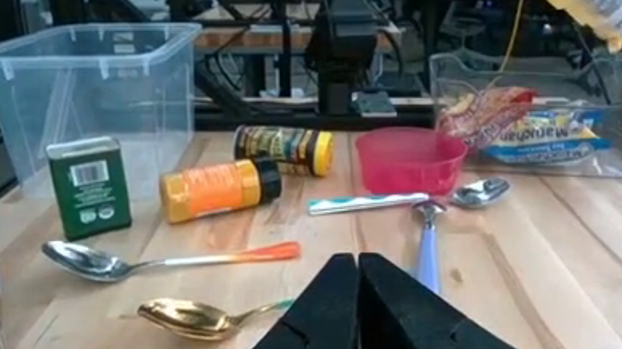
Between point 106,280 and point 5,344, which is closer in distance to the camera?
point 5,344

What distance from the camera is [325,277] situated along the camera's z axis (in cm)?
9.1

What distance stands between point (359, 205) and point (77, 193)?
0.850 feet

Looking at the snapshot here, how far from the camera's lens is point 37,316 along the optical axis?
0.366 meters

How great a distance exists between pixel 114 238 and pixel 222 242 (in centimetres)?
9.8

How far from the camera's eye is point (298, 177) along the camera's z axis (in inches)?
23.52

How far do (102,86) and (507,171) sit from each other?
452 mm

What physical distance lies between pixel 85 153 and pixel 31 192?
0.161 metres

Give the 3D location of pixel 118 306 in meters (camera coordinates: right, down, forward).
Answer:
(-0.139, 0.096, 0.375)

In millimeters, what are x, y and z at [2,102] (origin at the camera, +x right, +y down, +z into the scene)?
(-300, -70, 511)

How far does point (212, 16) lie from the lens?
203.3 cm

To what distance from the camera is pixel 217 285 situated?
1.313 feet

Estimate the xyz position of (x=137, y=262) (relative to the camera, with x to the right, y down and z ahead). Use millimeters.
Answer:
(-144, 73, 431)

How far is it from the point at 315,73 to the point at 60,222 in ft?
1.359

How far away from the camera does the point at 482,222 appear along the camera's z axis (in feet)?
1.621

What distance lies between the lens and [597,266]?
42.0 centimetres

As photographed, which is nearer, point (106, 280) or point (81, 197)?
point (106, 280)

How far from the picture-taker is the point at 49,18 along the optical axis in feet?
2.503

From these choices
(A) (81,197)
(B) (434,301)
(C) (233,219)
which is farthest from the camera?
(C) (233,219)

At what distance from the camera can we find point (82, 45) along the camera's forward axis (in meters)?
0.698

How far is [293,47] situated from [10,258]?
140.8 cm

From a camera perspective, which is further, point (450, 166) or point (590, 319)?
point (450, 166)

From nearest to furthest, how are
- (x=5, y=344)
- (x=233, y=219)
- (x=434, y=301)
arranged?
(x=434, y=301), (x=5, y=344), (x=233, y=219)
